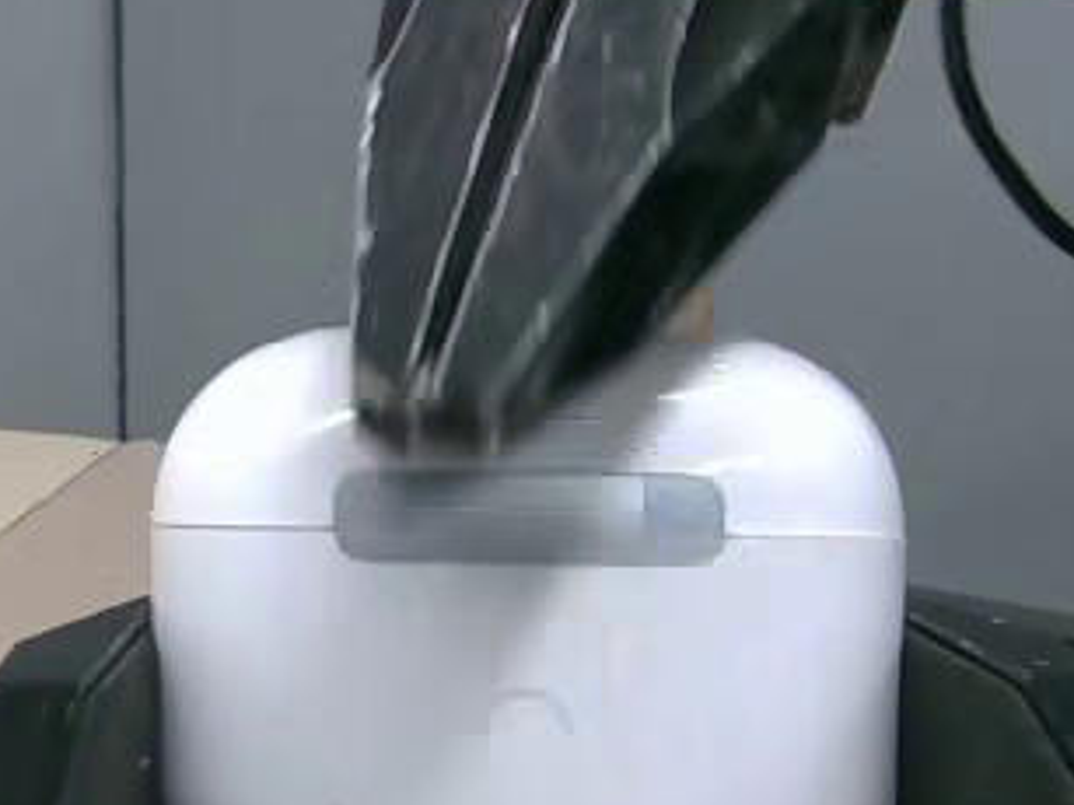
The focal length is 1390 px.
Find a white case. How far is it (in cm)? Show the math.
Location: (543, 705)
Edge pixels: (158, 641), (895, 665)
Apparent span = sqrt((895 - 158)**2 + (665 - 641)**2) = 737 px
True span ~ 4.8 cm
Distance from the camera = focal length * true span / apparent span = 1390 * 4.8 / 737 = 9.1 cm
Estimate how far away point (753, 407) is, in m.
0.085
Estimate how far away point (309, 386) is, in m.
0.089
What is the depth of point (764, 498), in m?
0.086
